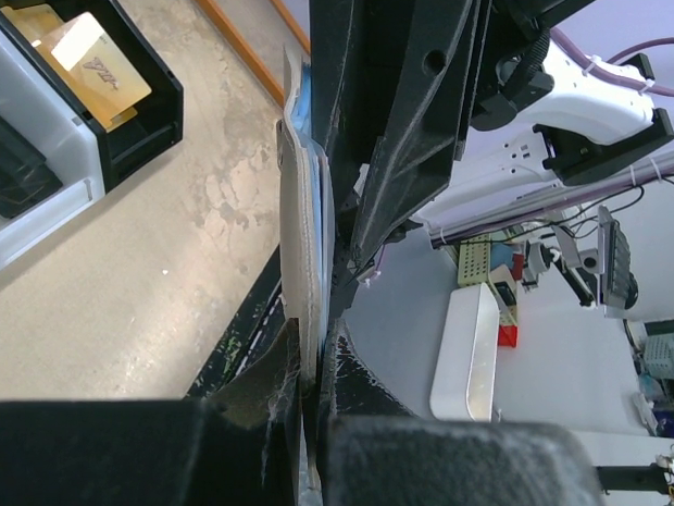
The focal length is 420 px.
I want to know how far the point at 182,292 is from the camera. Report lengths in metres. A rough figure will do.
About 0.46 metres from the camera.
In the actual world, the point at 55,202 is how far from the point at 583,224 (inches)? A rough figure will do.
My estimate is 35 inches.
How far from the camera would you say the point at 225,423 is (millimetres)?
I'd say 39 millimetres.
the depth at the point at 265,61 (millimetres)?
Close to 687 millimetres.
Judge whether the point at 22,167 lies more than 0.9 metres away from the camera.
no
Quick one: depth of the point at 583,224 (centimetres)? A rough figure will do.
Somewhere near 85 centimetres.
